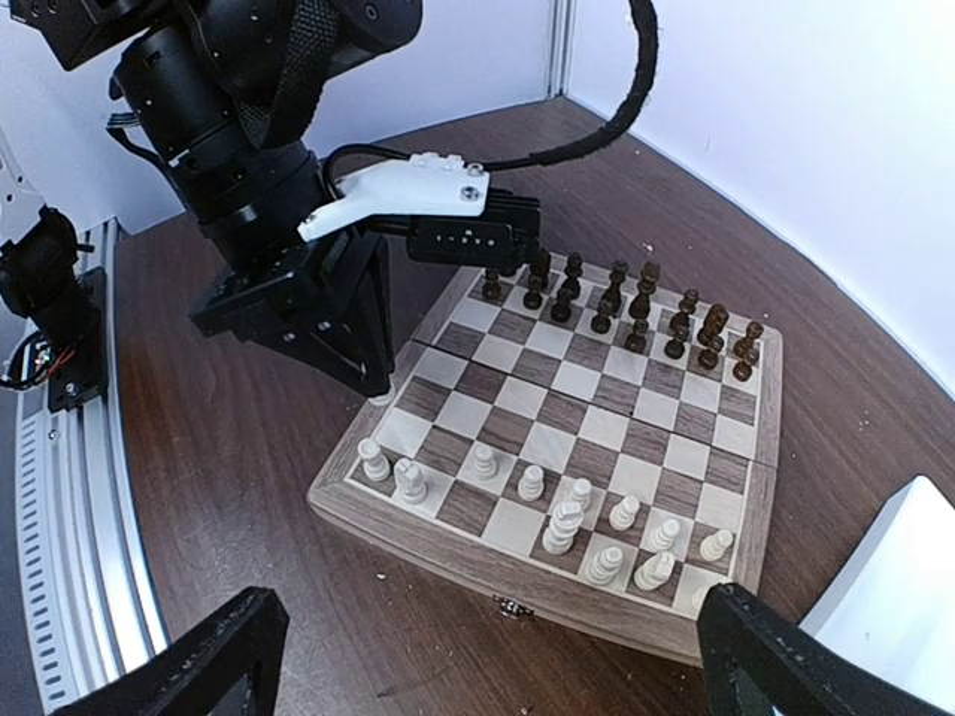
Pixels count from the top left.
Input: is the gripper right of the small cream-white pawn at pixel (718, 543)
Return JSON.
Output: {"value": false}
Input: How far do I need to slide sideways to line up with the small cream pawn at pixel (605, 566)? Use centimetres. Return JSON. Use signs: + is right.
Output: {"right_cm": 6.1}
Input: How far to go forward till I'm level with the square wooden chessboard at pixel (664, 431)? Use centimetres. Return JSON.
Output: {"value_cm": 22.1}
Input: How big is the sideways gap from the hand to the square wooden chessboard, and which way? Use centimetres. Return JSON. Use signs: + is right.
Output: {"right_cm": 12.2}
